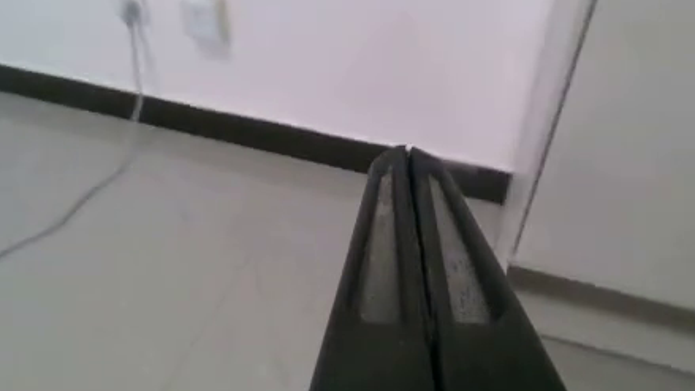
From the lens, point (x=170, y=34) is about 76.0 cm away.
From the lens, point (x=250, y=347) is about 60.6 cm away.
From the lens, point (x=168, y=148) is about 83.9 cm away.
